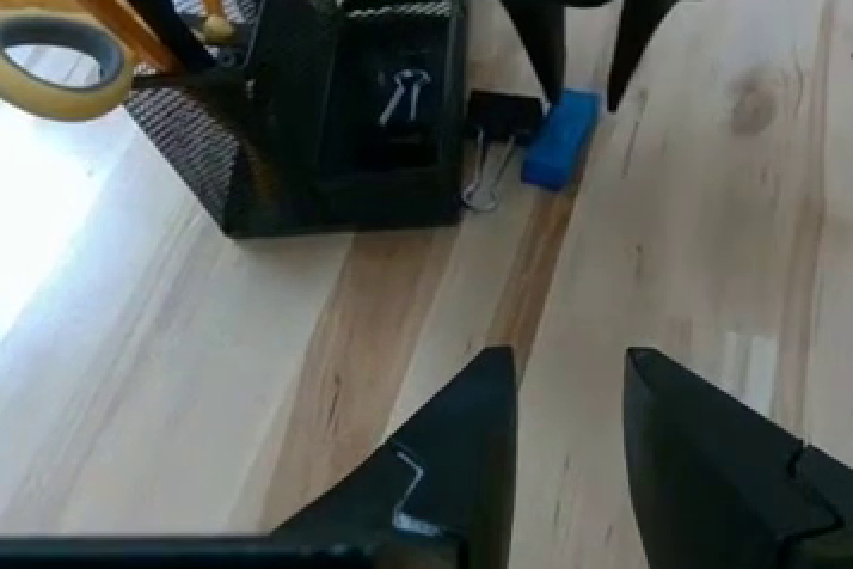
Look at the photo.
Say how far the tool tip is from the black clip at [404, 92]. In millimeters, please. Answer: 267 millimetres.
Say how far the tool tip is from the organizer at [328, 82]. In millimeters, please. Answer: 265 millimetres.
